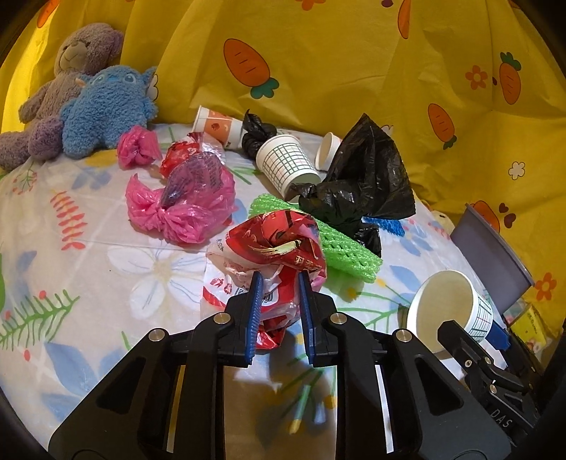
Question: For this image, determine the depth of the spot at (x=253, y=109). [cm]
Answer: It's 44.9 centimeters away.

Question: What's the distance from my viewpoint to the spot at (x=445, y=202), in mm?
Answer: 597 millimeters.

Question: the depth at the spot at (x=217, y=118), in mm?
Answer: It's about 304 millimeters away.

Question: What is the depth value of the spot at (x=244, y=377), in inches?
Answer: The depth is 4.3 inches.

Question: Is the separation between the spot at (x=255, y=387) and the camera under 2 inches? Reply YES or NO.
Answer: NO

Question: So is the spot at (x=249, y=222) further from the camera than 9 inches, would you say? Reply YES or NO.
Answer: NO

